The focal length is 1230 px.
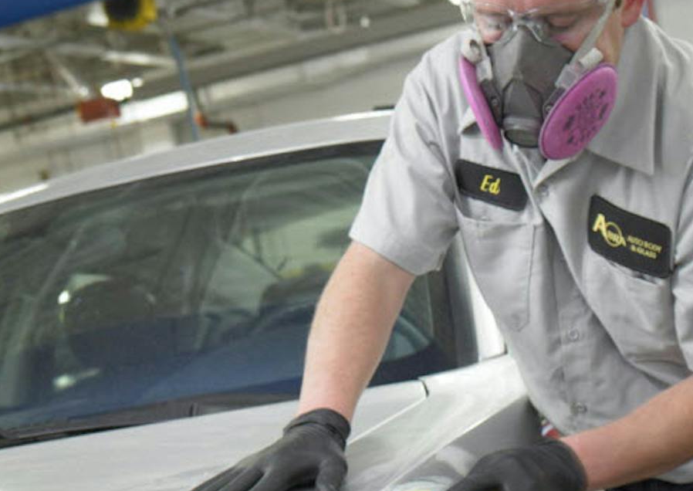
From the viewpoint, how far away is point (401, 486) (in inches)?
54.0

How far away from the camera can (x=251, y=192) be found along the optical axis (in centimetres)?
228

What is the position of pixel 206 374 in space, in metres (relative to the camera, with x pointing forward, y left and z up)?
(2.01, 0.23, -0.21)

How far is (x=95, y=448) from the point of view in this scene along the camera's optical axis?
1806 mm

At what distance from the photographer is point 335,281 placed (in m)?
1.72

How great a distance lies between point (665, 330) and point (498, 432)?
27cm

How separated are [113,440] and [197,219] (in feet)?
1.83

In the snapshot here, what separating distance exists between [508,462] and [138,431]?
0.70 meters

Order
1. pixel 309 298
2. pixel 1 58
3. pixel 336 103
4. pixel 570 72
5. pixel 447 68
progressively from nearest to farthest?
pixel 570 72, pixel 447 68, pixel 309 298, pixel 1 58, pixel 336 103

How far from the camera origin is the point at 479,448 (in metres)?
1.57

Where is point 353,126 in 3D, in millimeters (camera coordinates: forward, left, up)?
(2280, -14, 221)

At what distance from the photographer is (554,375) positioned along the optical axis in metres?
1.67

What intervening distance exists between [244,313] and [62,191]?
52cm

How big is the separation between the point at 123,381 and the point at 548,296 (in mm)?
758

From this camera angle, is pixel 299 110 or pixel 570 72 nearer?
pixel 570 72

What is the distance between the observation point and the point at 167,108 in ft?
59.2

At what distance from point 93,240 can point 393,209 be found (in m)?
0.80

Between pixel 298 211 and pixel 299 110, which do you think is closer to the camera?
pixel 298 211

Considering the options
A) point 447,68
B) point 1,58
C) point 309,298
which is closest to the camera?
point 447,68

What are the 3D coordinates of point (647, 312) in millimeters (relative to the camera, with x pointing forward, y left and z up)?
(1550, -384, -85)

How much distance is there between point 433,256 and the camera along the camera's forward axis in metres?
1.73

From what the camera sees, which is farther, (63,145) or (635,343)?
(63,145)

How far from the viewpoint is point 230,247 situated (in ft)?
7.34
